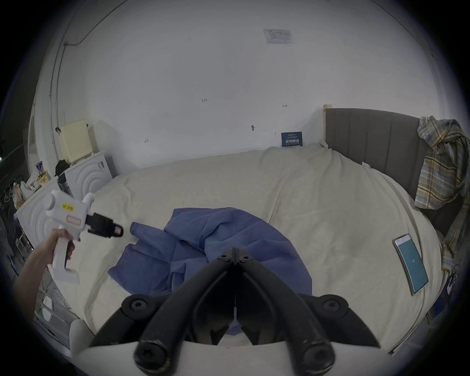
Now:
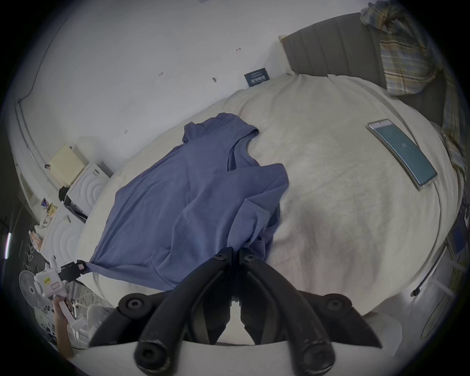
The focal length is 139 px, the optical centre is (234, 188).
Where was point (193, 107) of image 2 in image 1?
[222, 147]
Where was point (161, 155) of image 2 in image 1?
[186, 195]
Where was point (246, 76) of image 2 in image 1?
[282, 134]
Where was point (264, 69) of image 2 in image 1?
[300, 133]
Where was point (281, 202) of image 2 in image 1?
hidden
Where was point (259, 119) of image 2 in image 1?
[309, 208]
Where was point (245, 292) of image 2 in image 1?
on the gripper
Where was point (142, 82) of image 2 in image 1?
[182, 99]
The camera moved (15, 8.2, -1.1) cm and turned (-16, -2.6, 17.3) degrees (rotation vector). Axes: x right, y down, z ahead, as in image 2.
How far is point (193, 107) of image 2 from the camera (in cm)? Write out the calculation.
In image 1: (222, 147)
Lens distortion: too large to triangulate
Depth by eye: about 99.2 cm
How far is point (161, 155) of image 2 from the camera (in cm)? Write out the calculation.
In image 1: (186, 195)
Lens distortion: too large to triangulate
Depth by eye: about 55.2 cm
